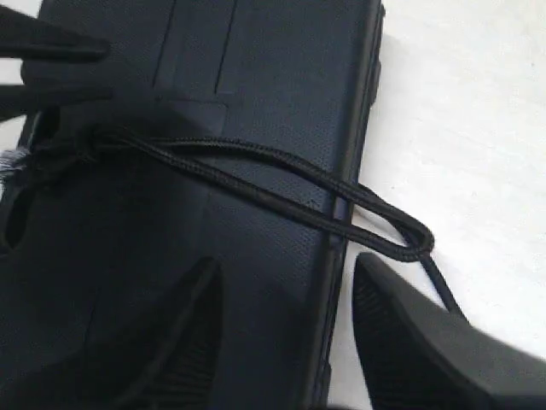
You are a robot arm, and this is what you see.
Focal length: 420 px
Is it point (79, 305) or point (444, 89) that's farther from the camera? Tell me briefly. Point (444, 89) is more distant.
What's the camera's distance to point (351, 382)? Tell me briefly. Approximately 229 millimetres.
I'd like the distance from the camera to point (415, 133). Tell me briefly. That's 256 millimetres.
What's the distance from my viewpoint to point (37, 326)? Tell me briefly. 220 millimetres, roughly.
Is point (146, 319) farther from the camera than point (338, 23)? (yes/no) No
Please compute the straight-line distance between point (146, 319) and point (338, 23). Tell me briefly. Looks like 179 millimetres.
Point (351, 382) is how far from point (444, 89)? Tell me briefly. It's about 179 millimetres.
